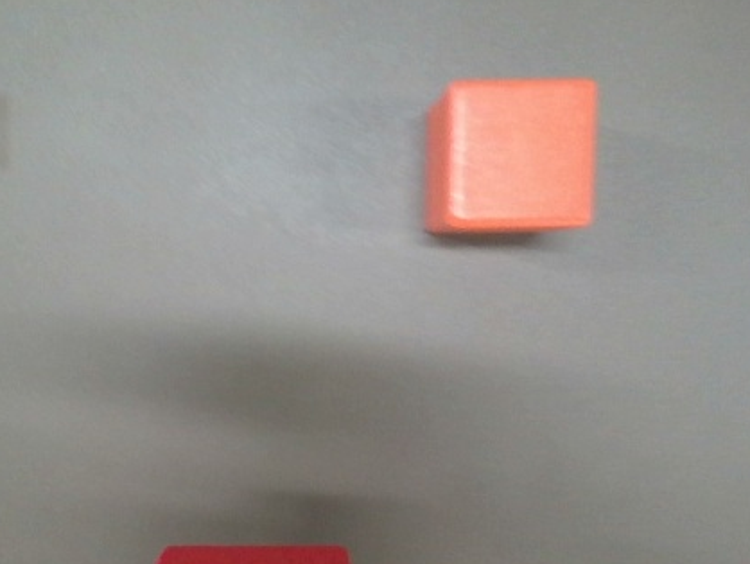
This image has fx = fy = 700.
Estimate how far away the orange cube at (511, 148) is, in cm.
23.3
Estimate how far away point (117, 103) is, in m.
0.286
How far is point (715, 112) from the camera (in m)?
0.280
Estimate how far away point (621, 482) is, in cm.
30.6
